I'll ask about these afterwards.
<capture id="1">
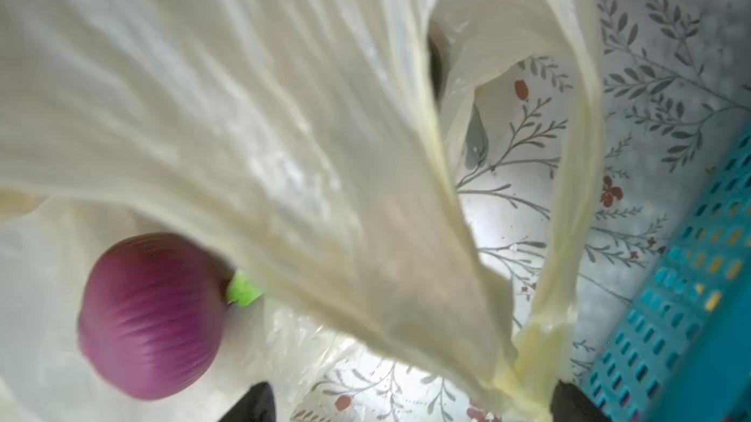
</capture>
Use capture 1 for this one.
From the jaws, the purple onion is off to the left as seen in the photo.
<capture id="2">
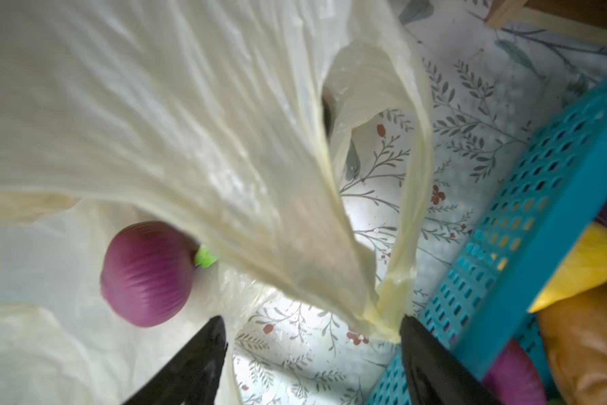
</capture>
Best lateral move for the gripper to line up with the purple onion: left.
